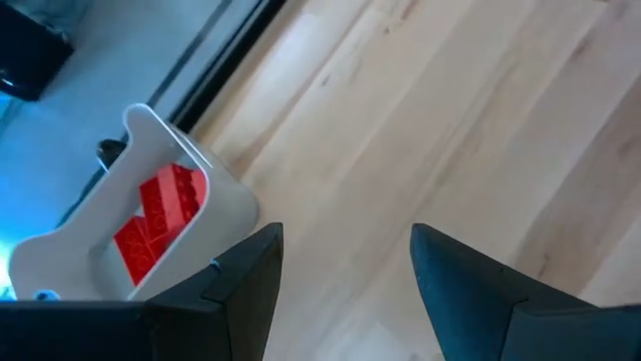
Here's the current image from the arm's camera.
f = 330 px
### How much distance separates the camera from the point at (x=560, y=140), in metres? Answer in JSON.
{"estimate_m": 0.232}

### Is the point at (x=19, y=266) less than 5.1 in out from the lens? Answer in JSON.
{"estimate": false}

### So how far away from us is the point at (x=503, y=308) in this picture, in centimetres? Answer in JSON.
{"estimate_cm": 6.3}

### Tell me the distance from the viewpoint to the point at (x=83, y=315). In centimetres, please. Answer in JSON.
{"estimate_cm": 3.4}

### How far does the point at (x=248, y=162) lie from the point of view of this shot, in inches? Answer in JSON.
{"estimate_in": 12.8}

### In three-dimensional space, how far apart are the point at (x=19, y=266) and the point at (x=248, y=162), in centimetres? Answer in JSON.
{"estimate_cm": 22.4}

